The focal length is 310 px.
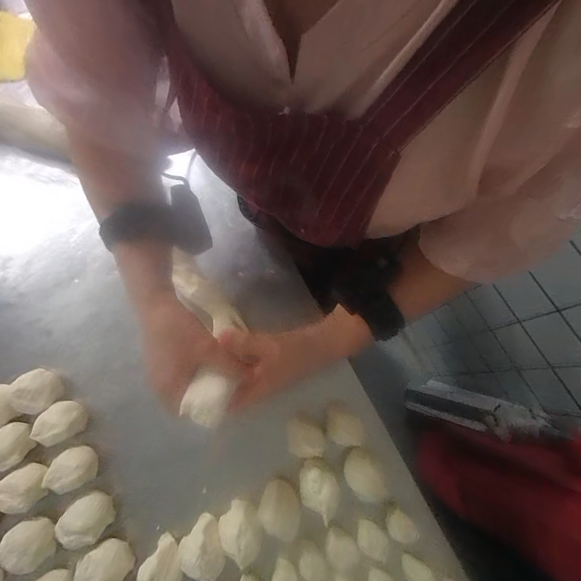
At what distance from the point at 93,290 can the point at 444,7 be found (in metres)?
0.500

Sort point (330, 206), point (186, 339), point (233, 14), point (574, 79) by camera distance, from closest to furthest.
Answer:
point (574, 79) → point (233, 14) → point (330, 206) → point (186, 339)

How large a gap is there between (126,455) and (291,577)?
0.245 metres

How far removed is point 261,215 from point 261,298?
0.119 metres

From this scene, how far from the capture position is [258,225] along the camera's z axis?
17.94 inches

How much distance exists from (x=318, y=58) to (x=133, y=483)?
1.589 feet

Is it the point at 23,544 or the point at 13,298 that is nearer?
the point at 23,544

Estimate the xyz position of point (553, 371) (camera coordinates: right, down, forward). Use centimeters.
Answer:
(50.2, 15.5, 60.1)

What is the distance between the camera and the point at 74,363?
0.433m

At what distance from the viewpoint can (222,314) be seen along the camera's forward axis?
0.408 m

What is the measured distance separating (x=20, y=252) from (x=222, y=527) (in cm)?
49.8

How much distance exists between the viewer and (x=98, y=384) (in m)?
0.430

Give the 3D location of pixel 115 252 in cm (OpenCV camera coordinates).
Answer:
(-16.9, -3.6, 30.2)

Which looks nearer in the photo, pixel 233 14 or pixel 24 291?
pixel 233 14

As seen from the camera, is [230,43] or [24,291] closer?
[230,43]

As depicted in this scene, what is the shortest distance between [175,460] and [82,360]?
0.188m

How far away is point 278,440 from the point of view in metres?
0.401

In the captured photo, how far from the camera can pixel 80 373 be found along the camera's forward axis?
1.415 ft

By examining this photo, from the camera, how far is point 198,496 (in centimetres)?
38.9

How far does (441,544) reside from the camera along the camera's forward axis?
1.217 ft

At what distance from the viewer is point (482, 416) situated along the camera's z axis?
753 mm

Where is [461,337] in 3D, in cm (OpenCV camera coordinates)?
(44.5, 12.3, 82.0)

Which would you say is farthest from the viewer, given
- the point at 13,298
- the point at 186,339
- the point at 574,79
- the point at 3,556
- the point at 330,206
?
the point at 13,298
